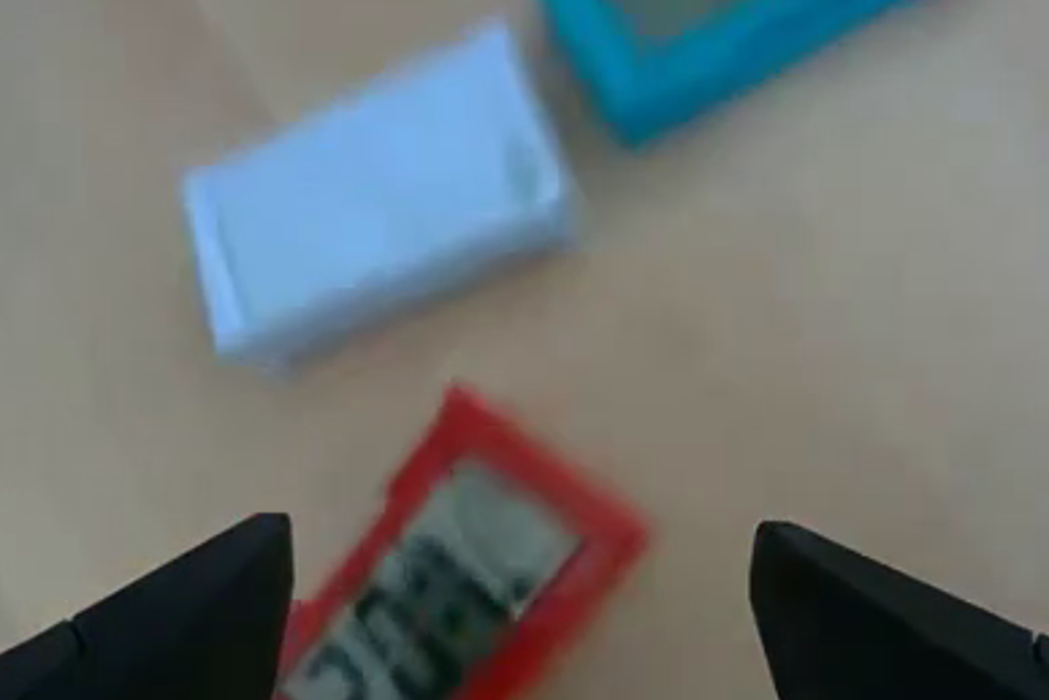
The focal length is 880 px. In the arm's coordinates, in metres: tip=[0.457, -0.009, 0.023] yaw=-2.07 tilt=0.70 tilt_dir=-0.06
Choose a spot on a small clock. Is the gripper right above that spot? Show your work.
Small clock: at (443, 617)
Where the gripper would land: (544, 565)
Gap right in the image ≈ -0.015 m
Gap up in the image ≈ -0.007 m
Image right, in the arm's axes = (cos(yaw), sin(yaw)) = (cos(-2.07), sin(-2.07)) = (-0.479, -0.878)
Image up, in the arm's axes = (-sin(yaw), cos(yaw)) = (0.878, -0.479)
Move = gap right × image right + gap up × image up = -0.015 × (-0.479, -0.878) + (-0.007) × (0.878, -0.479) = (0.001, 0.017) m
Target = tip + move = (0.457, -0.009) + (0.001, 0.017) = (0.458, 0.008) m
Length of the move = √(0.001² + 0.017²) = 0.017 m
Lined up (within 0.02 m)? 0.017 < 0.02, so yes
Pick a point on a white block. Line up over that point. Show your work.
White block: at (378, 188)
Where the gripper would land: (544, 565)
Gap right in the image ≈ -0.023 m
Gap up in the image ≈ 0.059 m
Image right, in the arm's axes = (cos(yaw), sin(yaw)) = (cos(-2.07), sin(-2.07)) = (-0.479, -0.878)
Image up, in the arm's axes = (-sin(yaw), cos(yaw)) = (0.878, -0.479)
Move = gap right × image right + gap up × image up = -0.023 × (-0.479, -0.878) + 0.059 × (0.878, -0.479) = (0.063, -0.008) m
Target = tip + move = (0.457, -0.009) + (0.063, -0.008) = (0.520, -0.017) m
Length of the move = √(0.063² + (-0.008)²) = 0.064 m
Lined up already (within 0.02 m)? 0.064 ≥ 0.02, so no
